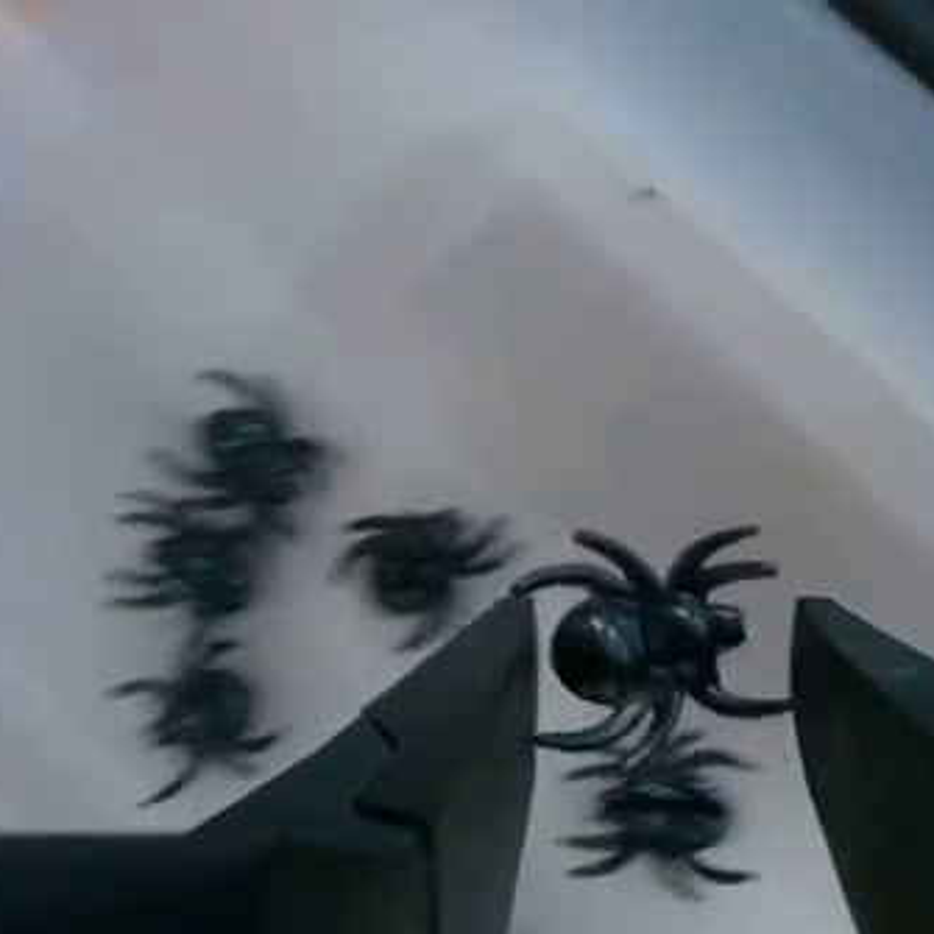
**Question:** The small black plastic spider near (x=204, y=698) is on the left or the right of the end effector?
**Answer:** left

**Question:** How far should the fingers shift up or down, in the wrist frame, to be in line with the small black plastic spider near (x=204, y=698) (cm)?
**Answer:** down: 3.9

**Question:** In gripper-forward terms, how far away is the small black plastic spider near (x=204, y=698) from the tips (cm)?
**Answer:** 4.8

